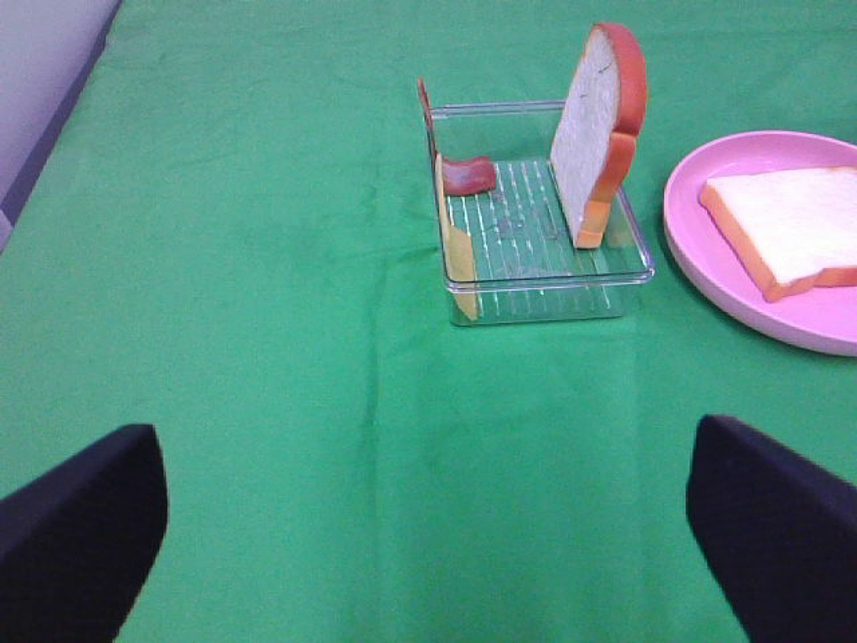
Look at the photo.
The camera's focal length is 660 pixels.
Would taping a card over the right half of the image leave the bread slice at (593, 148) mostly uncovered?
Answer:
no
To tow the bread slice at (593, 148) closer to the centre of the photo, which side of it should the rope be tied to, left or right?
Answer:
left
